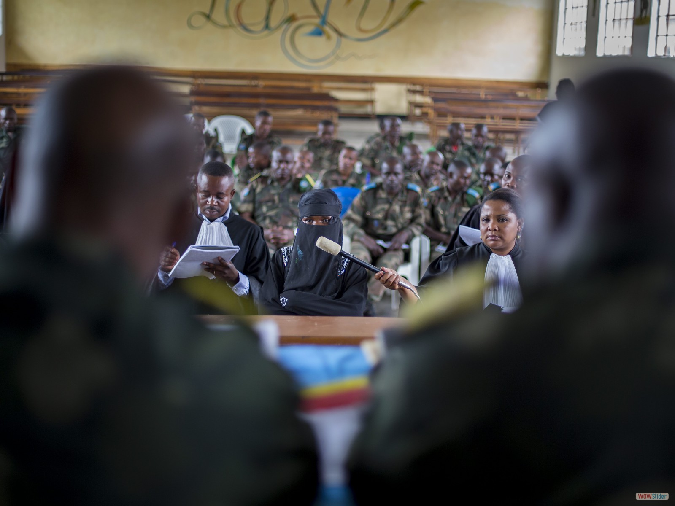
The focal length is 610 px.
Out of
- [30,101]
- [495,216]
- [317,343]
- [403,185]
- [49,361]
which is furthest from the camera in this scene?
[30,101]

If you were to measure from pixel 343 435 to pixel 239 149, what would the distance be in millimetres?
7761

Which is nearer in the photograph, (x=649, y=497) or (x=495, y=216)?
(x=649, y=497)

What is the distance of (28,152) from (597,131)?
84 centimetres

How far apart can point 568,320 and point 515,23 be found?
49.6ft

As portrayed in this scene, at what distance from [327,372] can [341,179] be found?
19.8 feet

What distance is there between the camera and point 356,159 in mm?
7734

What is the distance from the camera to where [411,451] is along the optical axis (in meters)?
0.88

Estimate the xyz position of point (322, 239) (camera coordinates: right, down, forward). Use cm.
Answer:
(-6, -6, 258)

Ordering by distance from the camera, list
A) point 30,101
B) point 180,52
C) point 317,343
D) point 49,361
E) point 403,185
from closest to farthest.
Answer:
point 49,361 < point 317,343 < point 403,185 < point 30,101 < point 180,52

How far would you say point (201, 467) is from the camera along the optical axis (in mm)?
886

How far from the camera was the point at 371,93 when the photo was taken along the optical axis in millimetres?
14180

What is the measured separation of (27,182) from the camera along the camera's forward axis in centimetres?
90

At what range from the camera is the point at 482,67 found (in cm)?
1450

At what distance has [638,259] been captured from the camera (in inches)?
33.0

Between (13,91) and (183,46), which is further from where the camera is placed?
(183,46)

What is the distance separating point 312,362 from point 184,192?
67 cm

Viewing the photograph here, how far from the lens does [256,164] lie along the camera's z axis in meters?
6.95

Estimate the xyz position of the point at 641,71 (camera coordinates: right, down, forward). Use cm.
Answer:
(47, -28, 93)

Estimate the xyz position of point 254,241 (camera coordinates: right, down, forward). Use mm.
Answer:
(-508, -69, 3740)

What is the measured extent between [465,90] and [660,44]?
4.44 metres

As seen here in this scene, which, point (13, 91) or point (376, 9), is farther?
point (376, 9)

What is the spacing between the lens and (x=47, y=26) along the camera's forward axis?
1360 centimetres
